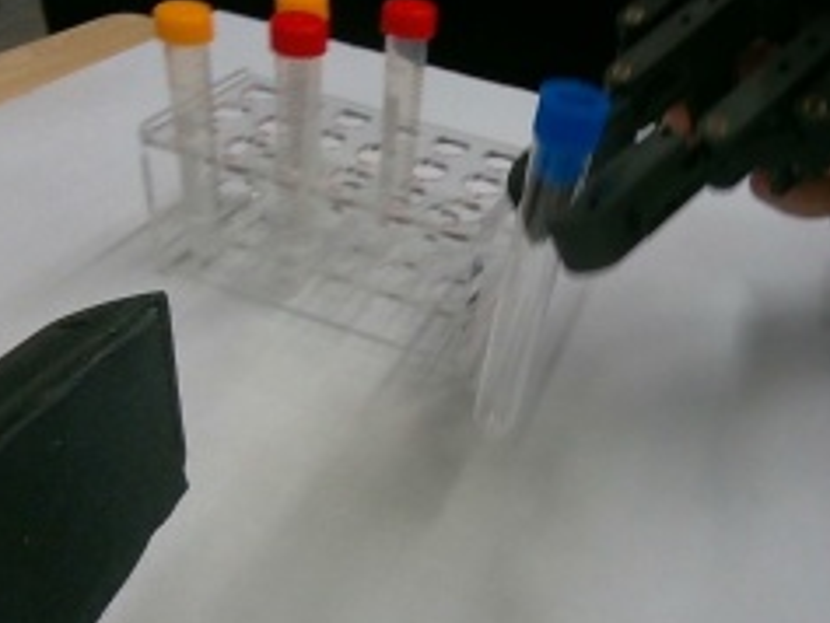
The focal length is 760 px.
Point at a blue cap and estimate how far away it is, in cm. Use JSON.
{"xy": [569, 120], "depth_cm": 17.2}
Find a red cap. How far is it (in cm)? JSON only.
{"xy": [411, 12], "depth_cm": 30.4}
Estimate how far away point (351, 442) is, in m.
0.287
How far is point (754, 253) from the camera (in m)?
0.432
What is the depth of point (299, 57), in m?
0.276
